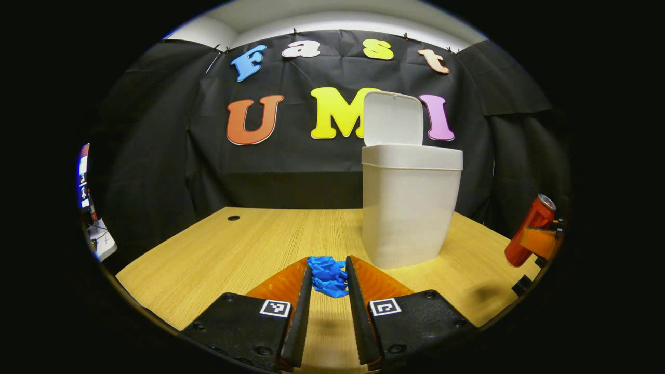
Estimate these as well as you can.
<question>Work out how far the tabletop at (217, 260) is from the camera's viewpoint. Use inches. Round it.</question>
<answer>12 in.</answer>
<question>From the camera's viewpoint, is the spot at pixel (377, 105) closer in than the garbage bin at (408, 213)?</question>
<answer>Nope.</answer>
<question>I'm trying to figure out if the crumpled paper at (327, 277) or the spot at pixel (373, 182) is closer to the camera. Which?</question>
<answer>The crumpled paper at (327, 277).</answer>
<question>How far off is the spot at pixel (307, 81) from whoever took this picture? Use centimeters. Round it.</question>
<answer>67 cm.</answer>
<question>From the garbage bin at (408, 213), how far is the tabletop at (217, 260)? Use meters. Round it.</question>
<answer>0.46 m.</answer>
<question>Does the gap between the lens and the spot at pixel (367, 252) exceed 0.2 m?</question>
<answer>Yep.</answer>
